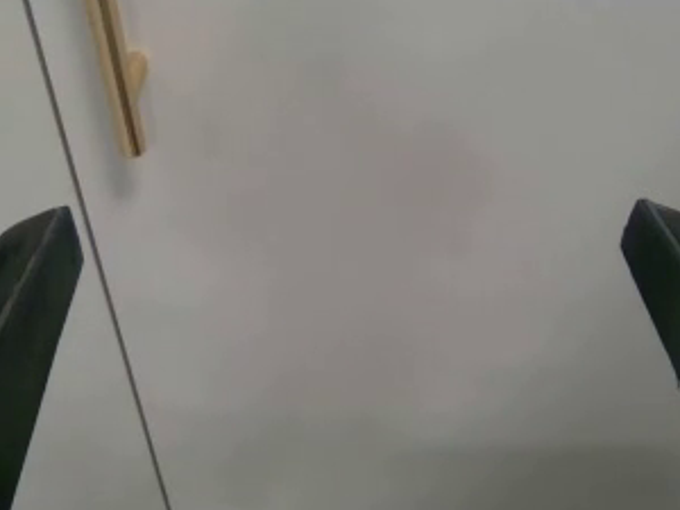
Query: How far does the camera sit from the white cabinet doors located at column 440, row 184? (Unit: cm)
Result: about 32.7 cm
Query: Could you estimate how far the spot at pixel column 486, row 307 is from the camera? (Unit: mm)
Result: about 383 mm
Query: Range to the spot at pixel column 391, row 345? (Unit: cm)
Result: about 40.5 cm
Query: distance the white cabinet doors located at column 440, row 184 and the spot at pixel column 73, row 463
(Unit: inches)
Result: about 13.1 in
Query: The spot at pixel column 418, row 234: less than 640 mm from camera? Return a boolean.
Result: true
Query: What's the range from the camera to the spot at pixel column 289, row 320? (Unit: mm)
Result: about 392 mm
